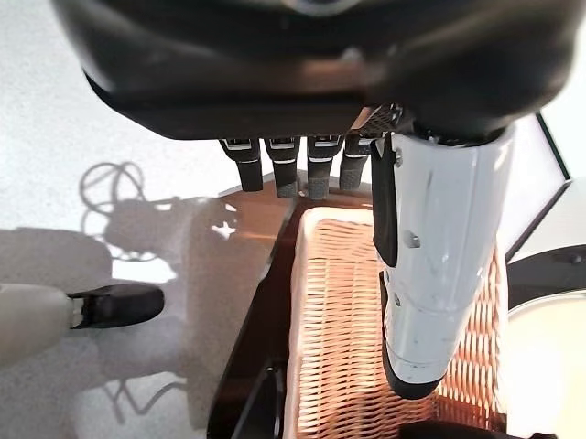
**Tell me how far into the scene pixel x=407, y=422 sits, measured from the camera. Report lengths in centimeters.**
Somewhere near 30.4 cm.

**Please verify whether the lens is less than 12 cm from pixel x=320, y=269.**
Nope

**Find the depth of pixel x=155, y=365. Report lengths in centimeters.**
Around 51.1 cm.

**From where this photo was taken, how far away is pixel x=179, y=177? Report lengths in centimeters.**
About 58.8 cm.

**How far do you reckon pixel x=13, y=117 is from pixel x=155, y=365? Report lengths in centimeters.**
They're about 47.6 cm apart.

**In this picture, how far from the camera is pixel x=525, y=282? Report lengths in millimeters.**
It's 430 mm away.

